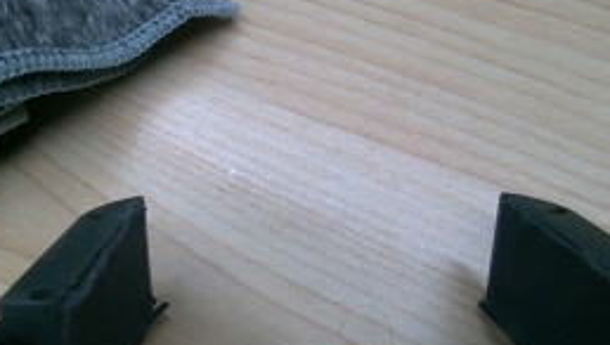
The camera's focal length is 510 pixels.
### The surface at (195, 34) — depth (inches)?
5.7 in

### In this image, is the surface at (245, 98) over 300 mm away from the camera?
no

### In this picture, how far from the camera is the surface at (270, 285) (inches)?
4.2 in

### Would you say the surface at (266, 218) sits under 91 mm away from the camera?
no

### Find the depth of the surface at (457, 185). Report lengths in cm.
12.3 cm

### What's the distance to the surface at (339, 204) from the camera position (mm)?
118 mm

